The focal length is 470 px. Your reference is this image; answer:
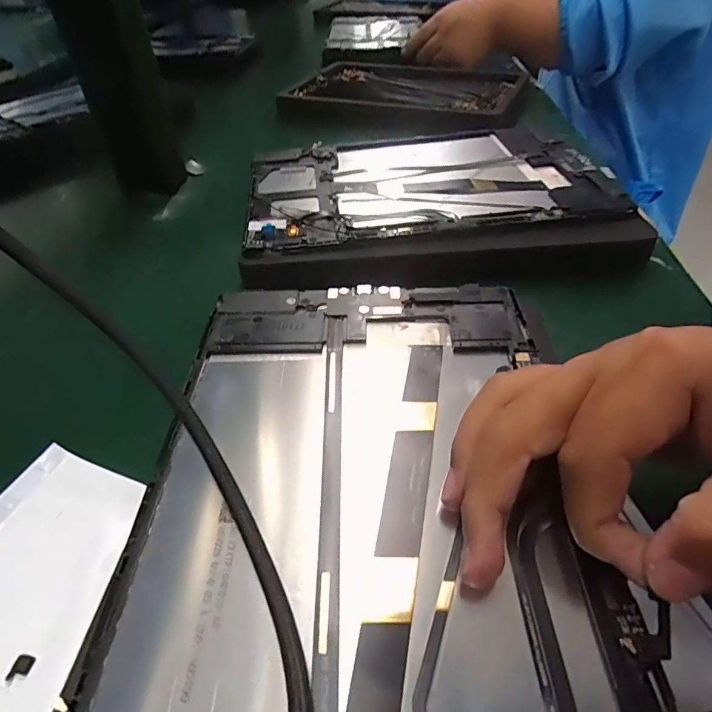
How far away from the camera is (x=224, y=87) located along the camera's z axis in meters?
0.726

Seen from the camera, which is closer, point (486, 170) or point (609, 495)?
point (609, 495)

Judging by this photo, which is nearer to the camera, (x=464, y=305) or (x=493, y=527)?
(x=493, y=527)

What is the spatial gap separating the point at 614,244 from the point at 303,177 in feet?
0.709

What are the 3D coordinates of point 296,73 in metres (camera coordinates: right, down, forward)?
(-0.188, -0.892, 1.466)

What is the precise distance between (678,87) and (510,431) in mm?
734

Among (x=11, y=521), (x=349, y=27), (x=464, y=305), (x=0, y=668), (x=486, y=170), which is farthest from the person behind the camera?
(x=349, y=27)

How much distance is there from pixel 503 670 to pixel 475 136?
0.378m

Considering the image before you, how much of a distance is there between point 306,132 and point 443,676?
0.539 m

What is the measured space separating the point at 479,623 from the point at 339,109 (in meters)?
0.487

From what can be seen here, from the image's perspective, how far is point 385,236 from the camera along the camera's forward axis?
27.5 cm

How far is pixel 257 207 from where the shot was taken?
1.008 ft

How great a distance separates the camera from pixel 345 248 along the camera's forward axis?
270 millimetres

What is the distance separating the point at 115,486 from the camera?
7.36 inches

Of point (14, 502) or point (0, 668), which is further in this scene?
point (14, 502)

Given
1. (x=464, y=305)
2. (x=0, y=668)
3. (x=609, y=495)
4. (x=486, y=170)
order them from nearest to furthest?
(x=609, y=495)
(x=0, y=668)
(x=464, y=305)
(x=486, y=170)

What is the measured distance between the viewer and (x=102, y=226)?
0.359m

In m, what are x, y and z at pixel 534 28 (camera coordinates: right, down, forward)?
(0.204, -0.375, 0.533)

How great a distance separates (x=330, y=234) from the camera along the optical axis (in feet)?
0.909

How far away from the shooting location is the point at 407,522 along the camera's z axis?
0.484 feet

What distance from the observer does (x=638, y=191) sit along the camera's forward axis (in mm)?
650

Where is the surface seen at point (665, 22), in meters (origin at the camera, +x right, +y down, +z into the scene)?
(0.372, -0.400, 0.559)

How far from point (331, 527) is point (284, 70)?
1664 millimetres
